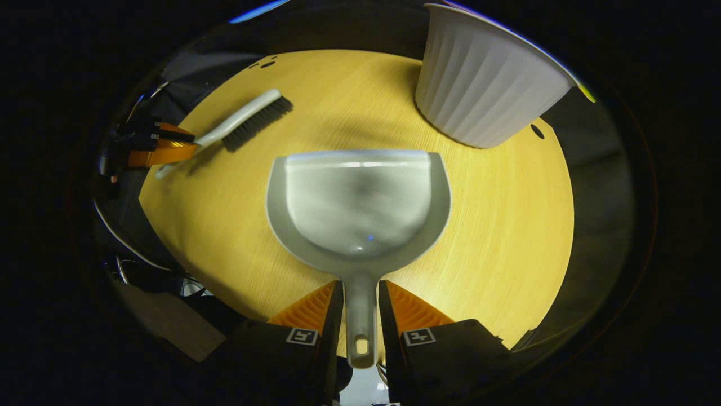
viewer distance to the surface at (442, 259): 18 cm
further back: the surface at (231, 307) or the surface at (408, 330): the surface at (231, 307)
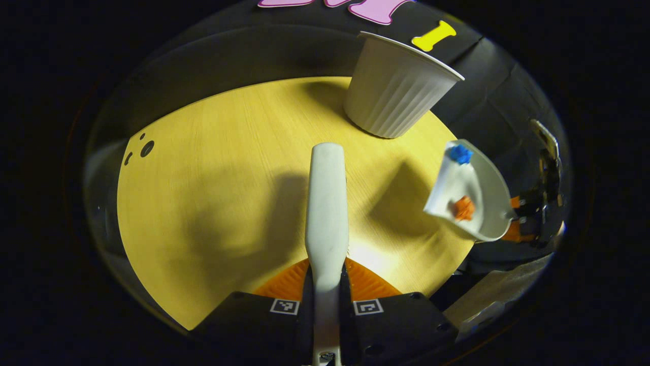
viewer distance to the desktop at (213, 203): 18 cm
further back: the broom at (325, 203) or the surface at (260, 257): the surface at (260, 257)
